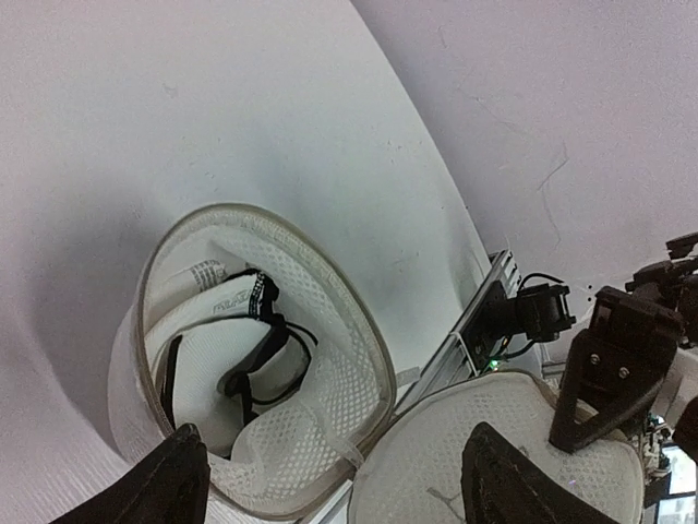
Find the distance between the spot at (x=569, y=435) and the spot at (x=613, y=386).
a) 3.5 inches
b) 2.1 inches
b)
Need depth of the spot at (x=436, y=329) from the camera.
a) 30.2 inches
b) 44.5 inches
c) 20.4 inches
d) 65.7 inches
c)
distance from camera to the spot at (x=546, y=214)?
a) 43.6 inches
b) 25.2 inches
b)
